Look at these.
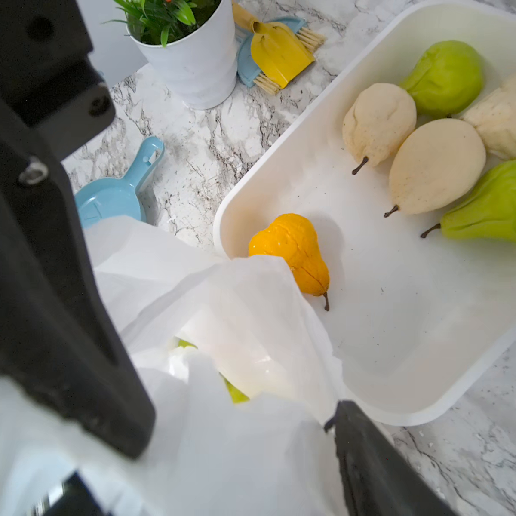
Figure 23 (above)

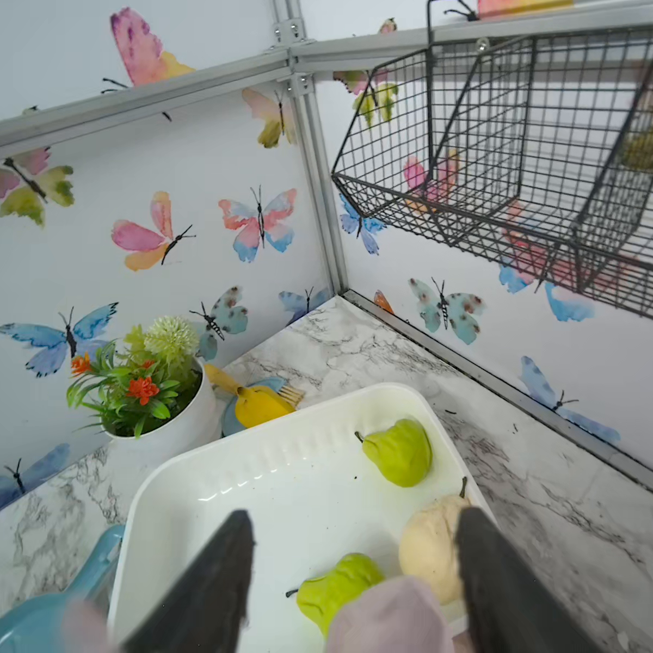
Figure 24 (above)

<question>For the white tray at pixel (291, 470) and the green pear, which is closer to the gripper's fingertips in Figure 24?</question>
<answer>The green pear.</answer>
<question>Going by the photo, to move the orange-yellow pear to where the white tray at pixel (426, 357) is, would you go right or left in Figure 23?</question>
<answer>Right.</answer>
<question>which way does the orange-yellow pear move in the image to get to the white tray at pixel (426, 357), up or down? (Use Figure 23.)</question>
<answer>Down.</answer>
